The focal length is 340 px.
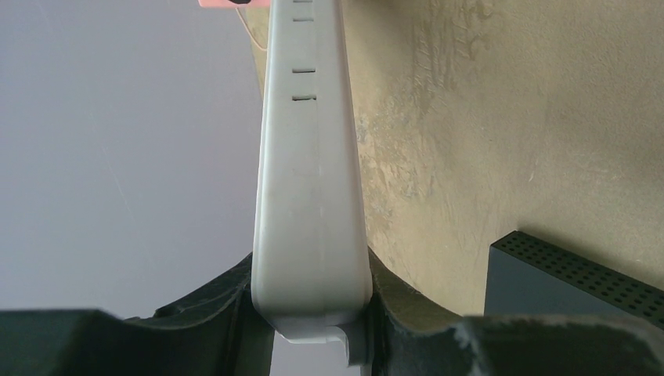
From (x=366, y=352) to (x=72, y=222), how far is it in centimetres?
52.6

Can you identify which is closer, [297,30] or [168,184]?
[297,30]

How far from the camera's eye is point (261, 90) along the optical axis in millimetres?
538

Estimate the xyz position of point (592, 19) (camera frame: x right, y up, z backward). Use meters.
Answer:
(0.107, 0.072, -0.140)

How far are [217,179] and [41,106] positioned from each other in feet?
0.77

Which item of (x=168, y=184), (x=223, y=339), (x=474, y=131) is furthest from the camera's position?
(x=168, y=184)

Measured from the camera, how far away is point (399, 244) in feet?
1.05

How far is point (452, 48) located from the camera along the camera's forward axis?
20.3cm

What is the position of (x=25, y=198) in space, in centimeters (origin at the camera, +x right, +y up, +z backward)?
(-40.2, -1.0, -42.9)

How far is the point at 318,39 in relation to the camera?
0.12 meters

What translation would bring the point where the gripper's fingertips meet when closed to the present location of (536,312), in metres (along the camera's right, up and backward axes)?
(0.115, -0.041, -0.031)

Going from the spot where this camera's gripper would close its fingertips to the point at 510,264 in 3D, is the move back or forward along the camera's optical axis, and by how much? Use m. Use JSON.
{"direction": "forward", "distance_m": 0.035}

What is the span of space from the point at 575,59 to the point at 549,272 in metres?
0.10

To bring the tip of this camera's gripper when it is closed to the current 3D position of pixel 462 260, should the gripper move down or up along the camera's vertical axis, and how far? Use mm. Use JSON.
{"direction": "down", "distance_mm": 28}

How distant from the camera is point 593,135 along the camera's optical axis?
0.501 ft

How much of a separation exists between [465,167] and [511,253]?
2.55 inches

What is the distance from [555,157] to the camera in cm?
17.0

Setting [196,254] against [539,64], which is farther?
[196,254]

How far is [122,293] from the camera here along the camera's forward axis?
53.0cm

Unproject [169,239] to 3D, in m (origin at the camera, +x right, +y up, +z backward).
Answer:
(-0.272, -0.078, -0.542)

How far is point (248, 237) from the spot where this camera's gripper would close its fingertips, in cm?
49.8

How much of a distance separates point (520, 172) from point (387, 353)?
0.525 ft

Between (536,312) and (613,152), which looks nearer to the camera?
(613,152)

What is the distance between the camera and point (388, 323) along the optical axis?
0.07 meters

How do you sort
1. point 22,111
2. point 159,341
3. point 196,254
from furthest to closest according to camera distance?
point 196,254
point 22,111
point 159,341

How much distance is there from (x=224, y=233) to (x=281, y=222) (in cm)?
53.2

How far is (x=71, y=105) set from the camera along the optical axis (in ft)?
1.39
